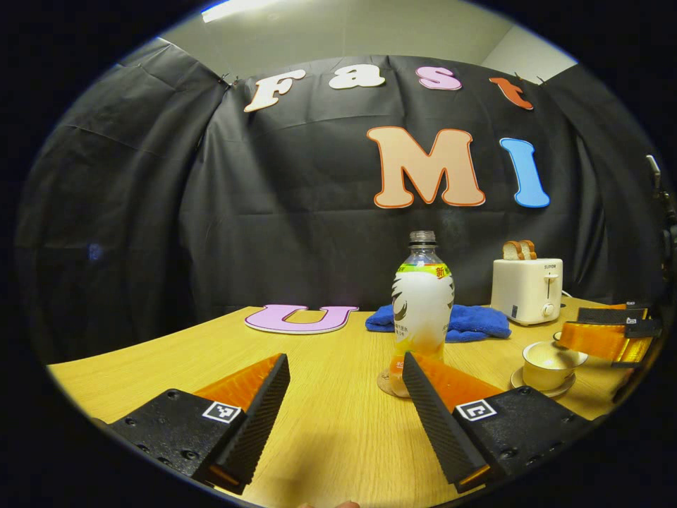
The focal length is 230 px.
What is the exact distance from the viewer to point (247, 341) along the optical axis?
1.419ft

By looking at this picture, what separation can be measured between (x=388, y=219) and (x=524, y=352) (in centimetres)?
58.5

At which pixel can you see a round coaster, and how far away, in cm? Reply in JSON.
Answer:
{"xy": [387, 386], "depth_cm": 24.8}

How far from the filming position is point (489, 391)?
0.075m

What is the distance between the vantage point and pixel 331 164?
0.728m

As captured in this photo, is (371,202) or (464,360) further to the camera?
(371,202)

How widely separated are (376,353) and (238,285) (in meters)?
0.623

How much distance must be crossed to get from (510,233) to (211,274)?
110.5 cm

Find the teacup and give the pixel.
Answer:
(548, 363)

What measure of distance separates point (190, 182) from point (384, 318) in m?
0.943

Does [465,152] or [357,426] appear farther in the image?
[465,152]

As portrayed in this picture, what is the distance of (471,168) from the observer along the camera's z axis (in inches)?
24.23

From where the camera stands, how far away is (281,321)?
1.921ft

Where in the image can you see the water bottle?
[423,303]

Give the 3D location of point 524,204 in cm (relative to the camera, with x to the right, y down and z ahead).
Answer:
(64.5, -20.4, 57.6)

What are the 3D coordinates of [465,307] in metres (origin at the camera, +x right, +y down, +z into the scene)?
(0.314, 0.150, 0.486)

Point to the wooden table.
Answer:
(331,437)

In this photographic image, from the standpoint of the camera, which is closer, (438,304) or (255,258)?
(438,304)

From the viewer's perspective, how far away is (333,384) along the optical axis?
10.59 inches

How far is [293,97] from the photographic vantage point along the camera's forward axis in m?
0.782

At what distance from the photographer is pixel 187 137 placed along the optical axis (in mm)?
712
